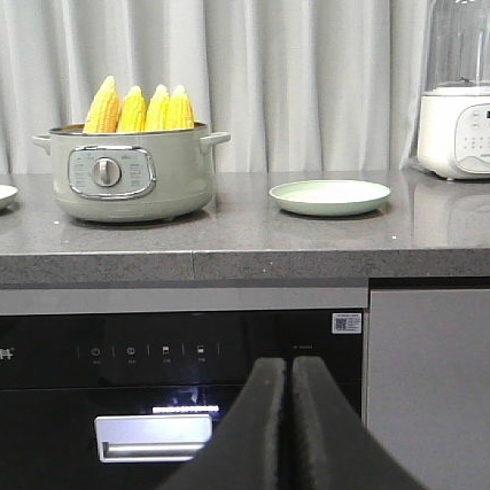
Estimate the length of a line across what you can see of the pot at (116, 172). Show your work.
True span ≈ 23.5 cm
Endpoints: (52, 174), (213, 171)
Span in pixels = √((213 - 52)² + (174 - 171)²) = 161 px
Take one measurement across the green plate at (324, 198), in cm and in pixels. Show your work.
True span ≈ 17.7 cm
Endpoints: (273, 198), (387, 198)
Span in pixels = 387 - 273 = 114 px
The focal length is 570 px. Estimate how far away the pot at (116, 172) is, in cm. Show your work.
Depth = focal length · true span / span in pixels = 570 · 23.5 / 161 = 83.2 cm
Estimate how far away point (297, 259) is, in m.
0.725
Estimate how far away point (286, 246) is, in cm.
74.2
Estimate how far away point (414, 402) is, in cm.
80.2
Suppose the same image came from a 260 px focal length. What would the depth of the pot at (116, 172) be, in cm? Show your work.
Depth = focal length · true span / span in pixels = 260 · 23.5 / 161 = 38.0 cm
